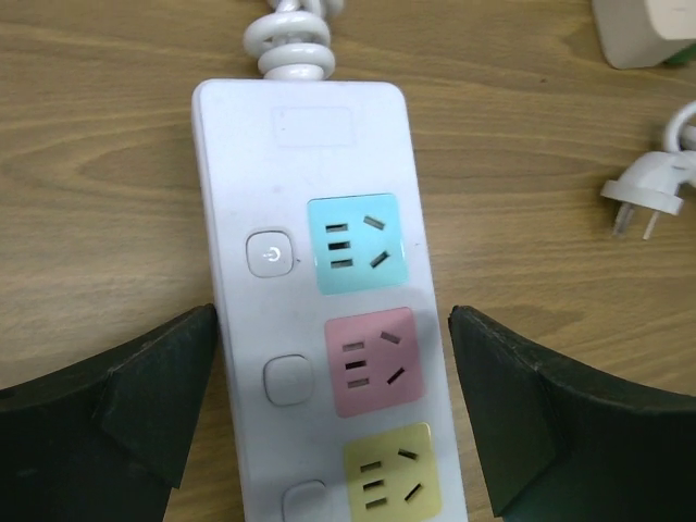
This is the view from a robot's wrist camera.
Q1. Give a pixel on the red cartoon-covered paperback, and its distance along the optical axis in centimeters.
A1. I don't see any red cartoon-covered paperback in this image.

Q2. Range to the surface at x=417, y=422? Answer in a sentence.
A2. The depth is 15 centimeters.

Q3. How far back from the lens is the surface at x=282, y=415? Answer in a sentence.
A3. I'd estimate 13 centimeters.

